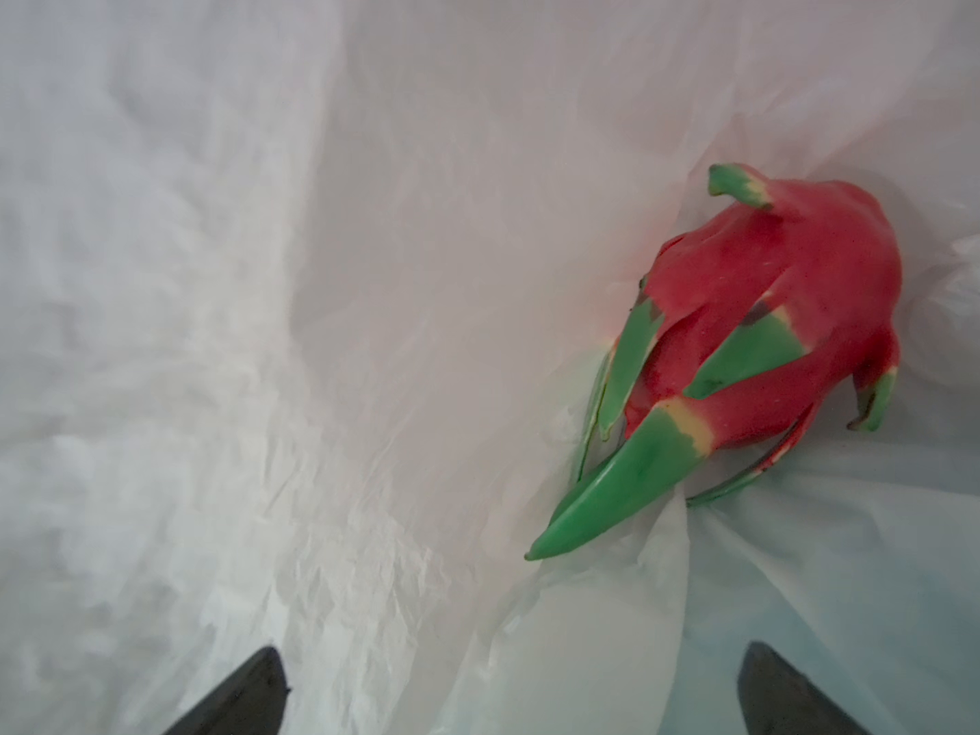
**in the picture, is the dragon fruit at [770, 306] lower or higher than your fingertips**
The dragon fruit at [770, 306] is higher in the picture.

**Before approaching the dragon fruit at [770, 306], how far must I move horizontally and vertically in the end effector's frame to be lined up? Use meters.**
The gripper should go 0.090 meters right and 0.046 meters up.

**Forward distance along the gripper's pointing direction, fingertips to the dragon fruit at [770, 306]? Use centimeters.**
9.1 centimeters ahead.

